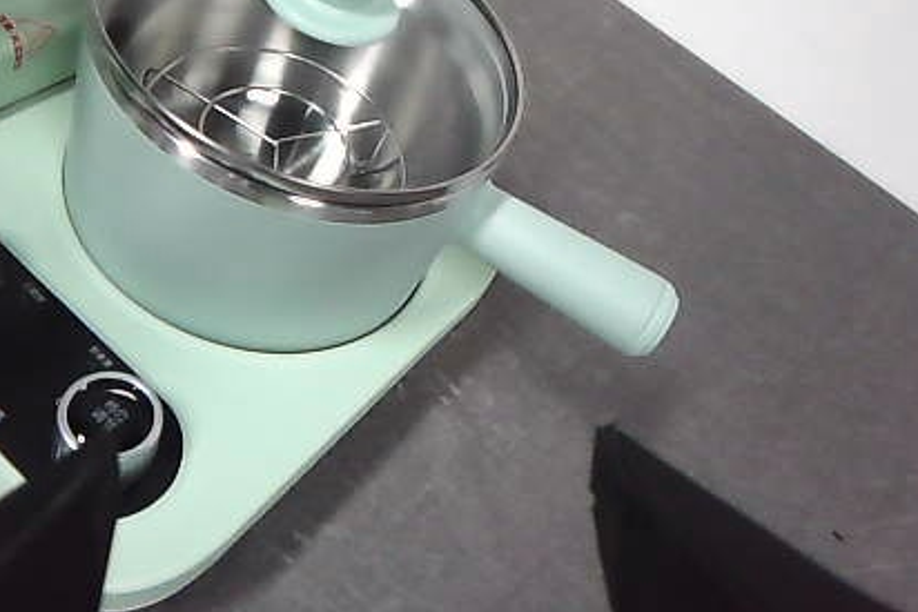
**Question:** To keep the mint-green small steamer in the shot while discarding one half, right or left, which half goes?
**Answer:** right

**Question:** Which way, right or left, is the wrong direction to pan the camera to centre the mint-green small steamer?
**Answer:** right

